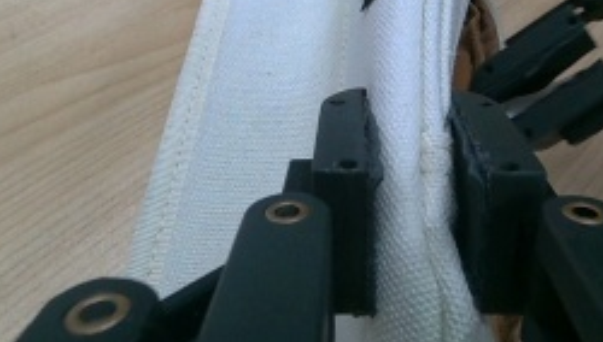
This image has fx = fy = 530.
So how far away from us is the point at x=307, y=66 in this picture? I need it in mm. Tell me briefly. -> In this image, the depth of the point at x=307, y=66 is roughly 190 mm.
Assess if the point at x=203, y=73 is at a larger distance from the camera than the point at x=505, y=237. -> yes
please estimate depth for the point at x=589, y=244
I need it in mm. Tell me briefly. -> The point at x=589, y=244 has a depth from the camera of 64 mm.
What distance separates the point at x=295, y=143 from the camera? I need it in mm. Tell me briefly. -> The point at x=295, y=143 appears at a camera distance of 178 mm.
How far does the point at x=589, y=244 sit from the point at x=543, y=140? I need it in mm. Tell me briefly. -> Between the point at x=543, y=140 and the point at x=589, y=244, the distance is 91 mm.
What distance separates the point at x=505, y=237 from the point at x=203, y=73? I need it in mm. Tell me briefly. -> The real-world distance between the point at x=505, y=237 and the point at x=203, y=73 is approximately 141 mm.
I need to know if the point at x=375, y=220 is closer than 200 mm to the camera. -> yes
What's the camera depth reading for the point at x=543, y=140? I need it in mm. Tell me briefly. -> The range from the camera to the point at x=543, y=140 is 147 mm.
